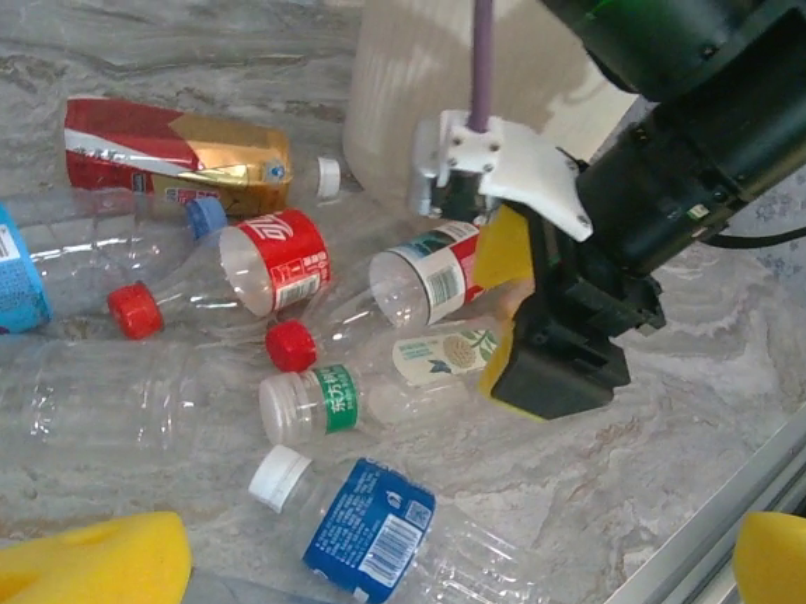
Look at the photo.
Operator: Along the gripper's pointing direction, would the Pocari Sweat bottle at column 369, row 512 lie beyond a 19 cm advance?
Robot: No
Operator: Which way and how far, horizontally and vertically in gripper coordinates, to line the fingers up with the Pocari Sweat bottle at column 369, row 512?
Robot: The gripper should go 4.3 cm left and 11.8 cm down.
